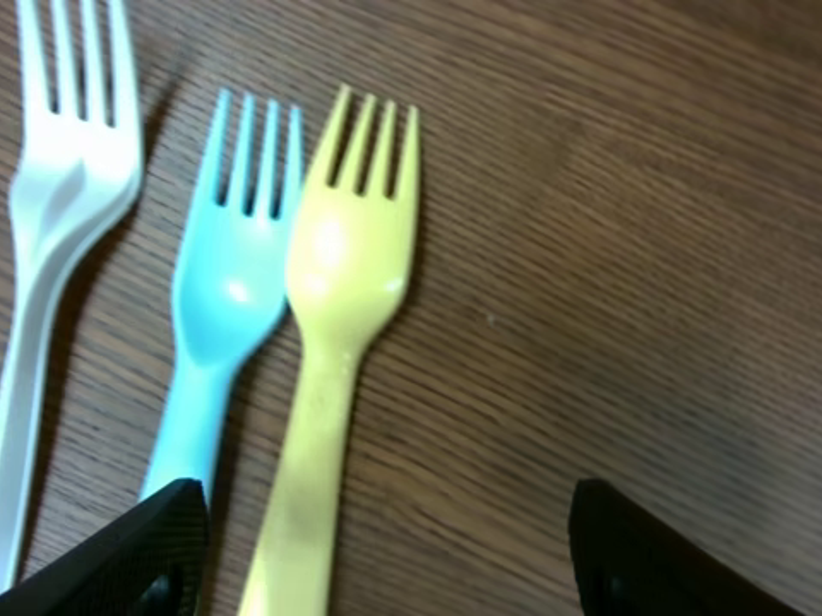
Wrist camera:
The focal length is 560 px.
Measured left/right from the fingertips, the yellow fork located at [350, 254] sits 8 millimetres left.
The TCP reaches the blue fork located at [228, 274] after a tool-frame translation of 35 millimetres left, 26 millimetres up and 41 millimetres forward.
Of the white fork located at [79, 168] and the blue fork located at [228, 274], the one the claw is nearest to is the blue fork.
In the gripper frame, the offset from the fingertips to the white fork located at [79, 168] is 69 millimetres left, 46 millimetres up and 53 millimetres forward.
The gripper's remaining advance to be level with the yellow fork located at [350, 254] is 39 millimetres.
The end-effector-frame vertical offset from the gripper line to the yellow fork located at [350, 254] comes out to 32 millimetres up.
